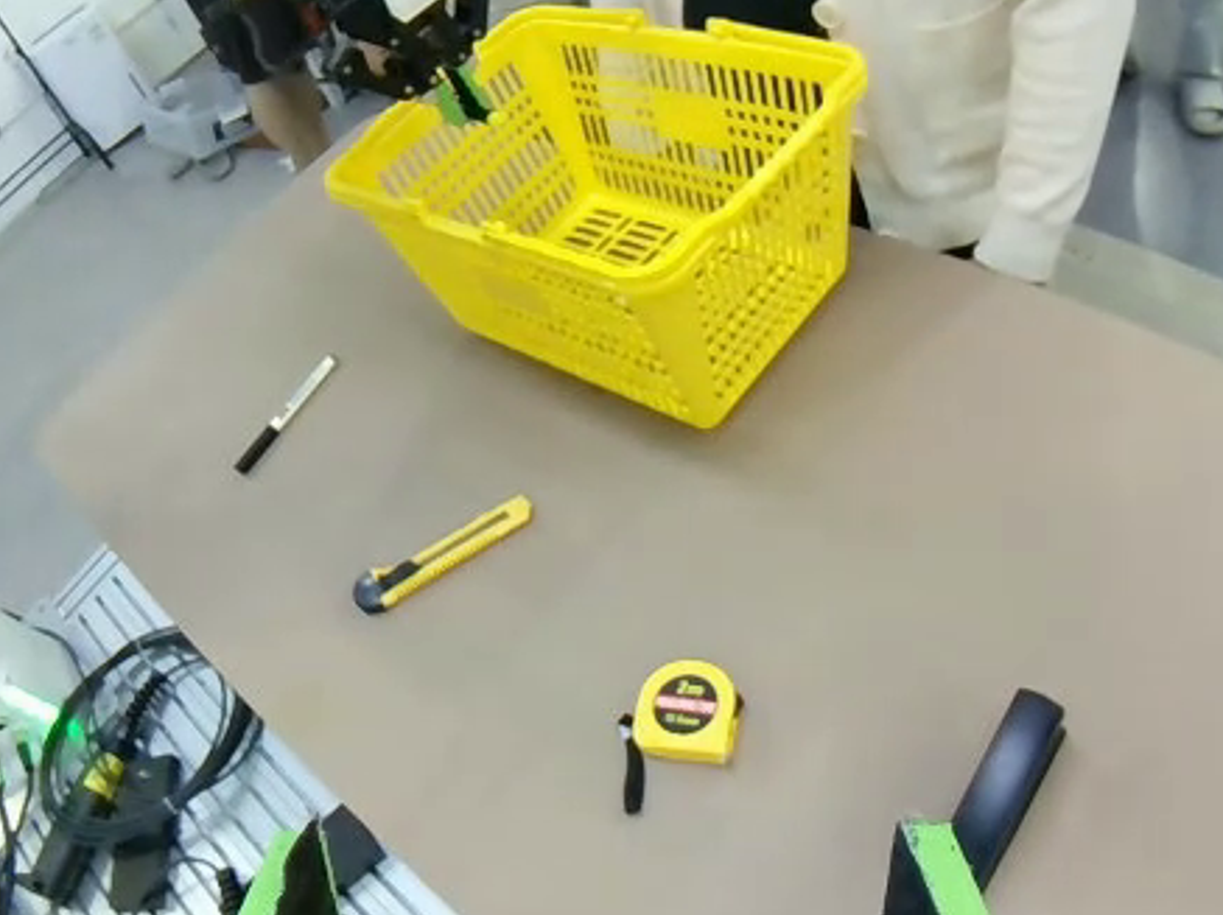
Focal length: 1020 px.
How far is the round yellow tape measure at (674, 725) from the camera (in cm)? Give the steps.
Actual size ≈ 7.4 cm
Edge pixels: (628, 752), (735, 691)
Size in the image = √((735 - 628)² + (752 - 691)²) = 123 px
Depth = focal length · actual size / size in the image = 1020 · 7.4 / 123 = 61.4 cm
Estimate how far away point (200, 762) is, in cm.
88.6
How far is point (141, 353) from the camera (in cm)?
104.3
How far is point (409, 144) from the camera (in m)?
0.762
